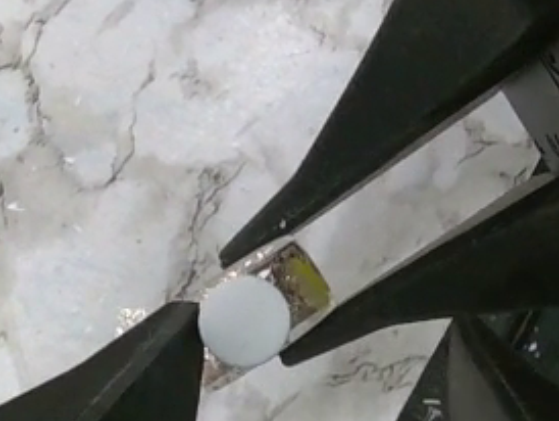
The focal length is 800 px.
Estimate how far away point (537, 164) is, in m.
0.341
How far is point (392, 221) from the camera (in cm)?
33.1
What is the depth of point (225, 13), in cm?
33.4
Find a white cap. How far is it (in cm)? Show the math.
Location: (245, 317)
Edge pixels: (225, 282), (264, 360)
Size in the image = √((264 − 225)² + (360 − 282)²) = 87 px
Physical size ≈ 1.5 cm
Distance = focal length × physical size / size in the image = 800 × 1.5 / 87 = 13.8 cm
